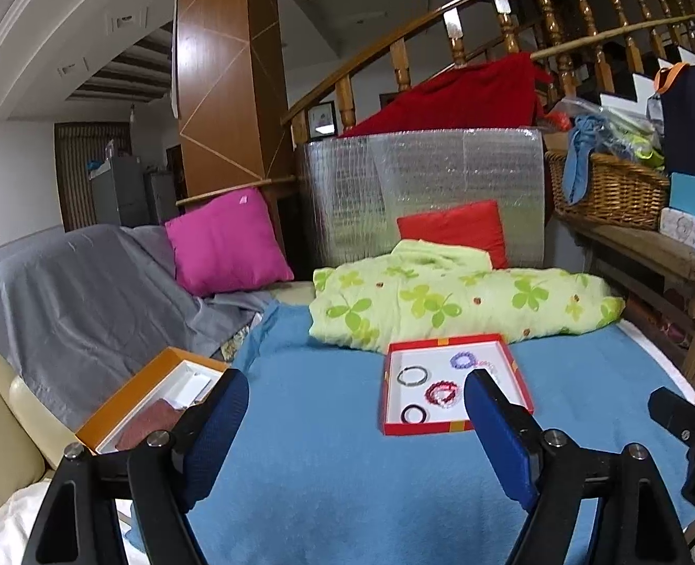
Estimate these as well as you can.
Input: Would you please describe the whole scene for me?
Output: This is an indoor room with a blue-covered surface in front, holding a shallow box of bracelets and a folded green floral quilt. Cushions and a grey cover lie to the left, and a wicker basket sits on a wooden bench to the right. A wooden staircase railing and a tall wood-panelled column rise behind.
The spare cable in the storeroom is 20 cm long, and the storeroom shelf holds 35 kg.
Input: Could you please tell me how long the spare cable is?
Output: 20 cm
Input: How much distance lies between the tray near column 428, row 427 and the green floral quilt near column 459, row 295, point to point (centimeters)? Leave out the unit.
Output: 35.8
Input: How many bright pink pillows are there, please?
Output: One pink pillow
Input: What depth would a depth sensor at the camera report for the tray near column 428, row 427 (centimeters)? Leave out the unit.
Output: 48.3
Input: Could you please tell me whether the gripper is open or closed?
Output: The gripper is open.
